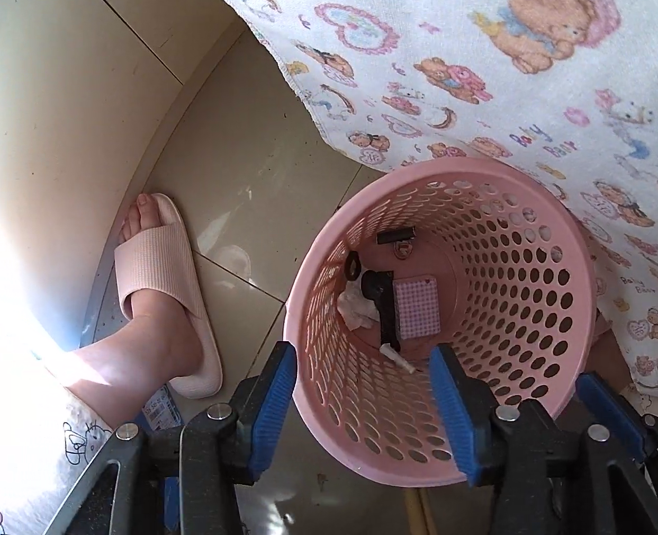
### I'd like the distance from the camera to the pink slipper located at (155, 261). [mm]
344 millimeters

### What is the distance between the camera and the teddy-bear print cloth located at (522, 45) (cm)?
6 centimeters

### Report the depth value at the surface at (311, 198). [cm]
40 centimeters

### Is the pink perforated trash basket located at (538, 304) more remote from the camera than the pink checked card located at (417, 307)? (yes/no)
no

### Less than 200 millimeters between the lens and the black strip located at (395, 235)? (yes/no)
no

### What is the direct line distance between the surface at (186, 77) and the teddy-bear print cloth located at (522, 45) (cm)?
39 centimeters

